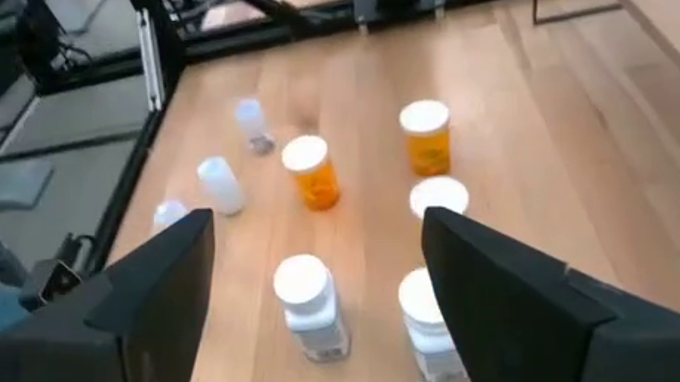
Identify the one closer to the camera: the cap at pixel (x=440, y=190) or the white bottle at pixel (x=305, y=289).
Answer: white bottle
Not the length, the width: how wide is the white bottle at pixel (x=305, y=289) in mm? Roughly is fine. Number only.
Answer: 38
